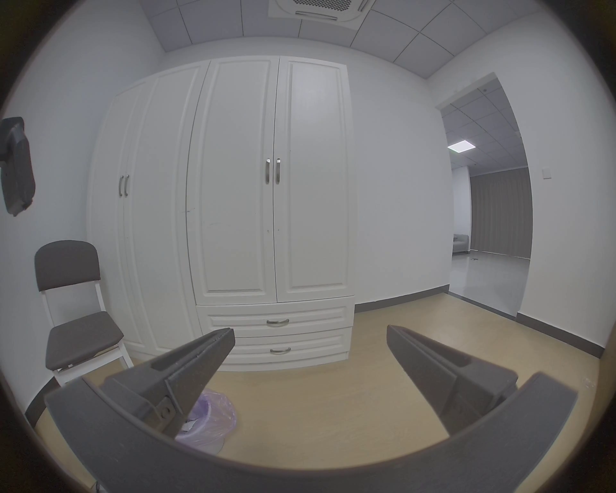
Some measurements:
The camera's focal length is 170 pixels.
Operator: So which is further, pixel [332, 100] or pixel [424, 235]?
Robot: pixel [424, 235]
Operator: So which is further, pixel [349, 248] or pixel [456, 282]?
Robot: pixel [456, 282]
Operator: So which is further, pixel [429, 298] or pixel [343, 323]?
Robot: pixel [429, 298]
Operator: From this vantage point, how far off is pixel [447, 294] in m?
Robot: 1.64
Operator: Can you measure pixel [424, 235] to pixel [332, 100] in m?
Robot: 1.53
Operator: How far are pixel [429, 298] and pixel [456, 282] from each other in m?
Robot: 0.81
Operator: What's the as-the-crow-flies distance from pixel [343, 323] to pixel [349, 248] in m?
Robot: 0.41
